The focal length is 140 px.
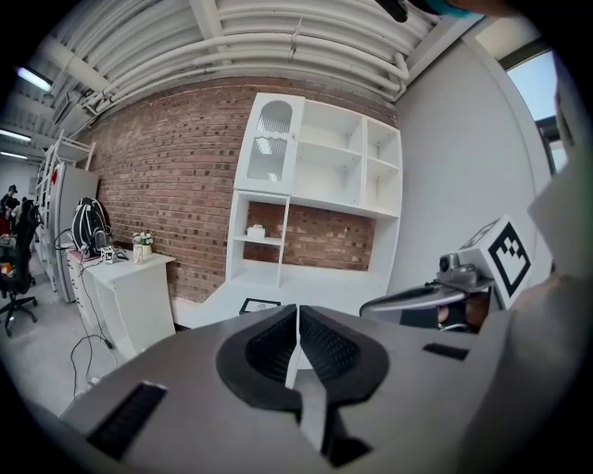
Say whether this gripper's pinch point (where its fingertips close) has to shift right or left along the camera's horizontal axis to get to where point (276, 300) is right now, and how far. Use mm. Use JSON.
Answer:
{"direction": "left", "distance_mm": 99}

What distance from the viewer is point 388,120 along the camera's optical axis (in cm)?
109.4

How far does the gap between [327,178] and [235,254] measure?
2.689 ft

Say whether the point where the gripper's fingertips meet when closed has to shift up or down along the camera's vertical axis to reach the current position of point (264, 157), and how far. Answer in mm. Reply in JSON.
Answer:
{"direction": "up", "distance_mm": 470}

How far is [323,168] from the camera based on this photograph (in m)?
0.975

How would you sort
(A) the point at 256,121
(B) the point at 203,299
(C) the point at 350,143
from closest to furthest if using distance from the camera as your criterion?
(A) the point at 256,121 → (C) the point at 350,143 → (B) the point at 203,299

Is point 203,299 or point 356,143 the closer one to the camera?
point 356,143

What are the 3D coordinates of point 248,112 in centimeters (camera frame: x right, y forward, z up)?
(-40.8, 94.2, 106.4)

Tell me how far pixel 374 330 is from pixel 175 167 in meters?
1.509

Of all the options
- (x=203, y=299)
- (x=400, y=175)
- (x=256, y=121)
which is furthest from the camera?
(x=203, y=299)

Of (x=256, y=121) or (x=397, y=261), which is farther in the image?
(x=397, y=261)

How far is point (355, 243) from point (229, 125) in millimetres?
1470

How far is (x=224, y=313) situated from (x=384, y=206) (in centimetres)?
115.1

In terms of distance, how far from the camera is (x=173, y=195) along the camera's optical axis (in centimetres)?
92.5

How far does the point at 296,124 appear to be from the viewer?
0.675 m

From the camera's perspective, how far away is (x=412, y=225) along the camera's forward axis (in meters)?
0.932

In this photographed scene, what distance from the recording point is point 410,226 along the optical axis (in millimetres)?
959

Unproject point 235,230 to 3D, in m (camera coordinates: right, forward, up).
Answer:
(-0.329, 0.728, 0.024)

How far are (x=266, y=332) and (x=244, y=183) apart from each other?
73.5cm

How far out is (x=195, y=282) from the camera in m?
0.996

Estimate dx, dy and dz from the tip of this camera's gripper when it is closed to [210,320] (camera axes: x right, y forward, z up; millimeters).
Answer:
(-303, 285, -243)

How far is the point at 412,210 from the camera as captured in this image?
93.7 centimetres

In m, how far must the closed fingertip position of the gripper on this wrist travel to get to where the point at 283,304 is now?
0.550

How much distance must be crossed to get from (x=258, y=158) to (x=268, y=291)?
2.322ft

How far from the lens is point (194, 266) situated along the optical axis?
98.7cm

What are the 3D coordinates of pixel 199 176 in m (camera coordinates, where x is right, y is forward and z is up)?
(-0.772, 0.943, 0.474)

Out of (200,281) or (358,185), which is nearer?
(358,185)
